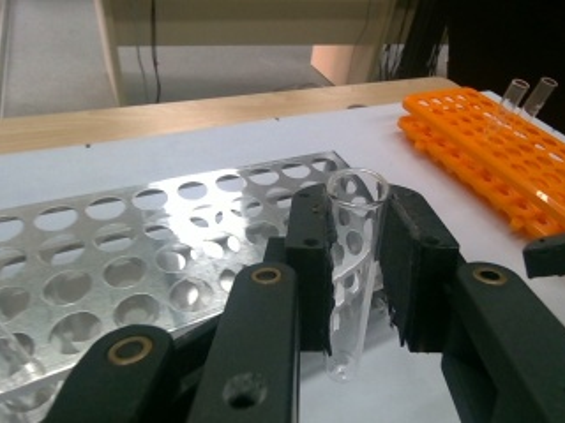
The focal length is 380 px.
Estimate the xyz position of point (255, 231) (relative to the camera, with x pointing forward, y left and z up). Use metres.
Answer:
(0.212, 0.014, -0.011)

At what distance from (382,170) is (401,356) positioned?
21.1cm

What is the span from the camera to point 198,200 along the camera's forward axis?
22.6cm

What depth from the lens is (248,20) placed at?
1430mm

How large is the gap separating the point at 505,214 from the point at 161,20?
4.369 feet

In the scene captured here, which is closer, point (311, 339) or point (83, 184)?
point (311, 339)

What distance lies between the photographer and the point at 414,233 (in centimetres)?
8.1

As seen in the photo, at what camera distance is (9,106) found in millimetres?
1633

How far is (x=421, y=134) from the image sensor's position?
1.407 ft

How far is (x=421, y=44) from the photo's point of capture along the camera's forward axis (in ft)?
4.583

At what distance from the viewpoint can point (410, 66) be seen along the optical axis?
1454 millimetres

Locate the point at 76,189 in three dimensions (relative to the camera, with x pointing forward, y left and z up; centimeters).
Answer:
(32.9, 16.8, 1.8)

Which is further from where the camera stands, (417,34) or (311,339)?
(417,34)

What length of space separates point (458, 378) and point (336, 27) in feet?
5.612

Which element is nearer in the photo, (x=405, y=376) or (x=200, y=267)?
(x=200, y=267)

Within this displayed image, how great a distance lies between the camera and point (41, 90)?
1749 mm

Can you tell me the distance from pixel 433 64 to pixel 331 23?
0.447 metres
